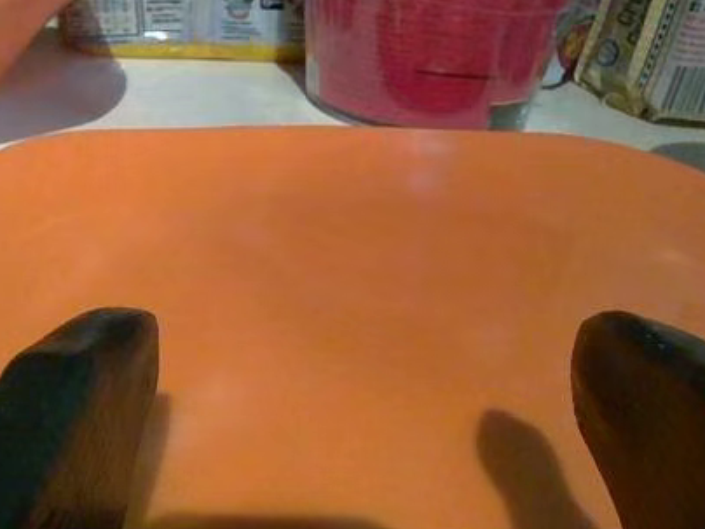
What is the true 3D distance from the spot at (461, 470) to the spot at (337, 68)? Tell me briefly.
The distance separating the spot at (461, 470) and the spot at (337, 68) is roughly 212 mm.
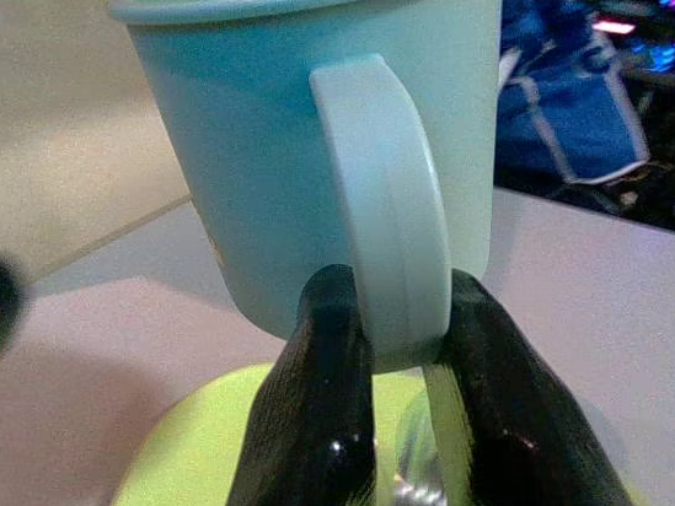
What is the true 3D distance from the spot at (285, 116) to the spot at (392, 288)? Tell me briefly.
The distance separating the spot at (285, 116) and the spot at (392, 288) is roughly 38 mm.
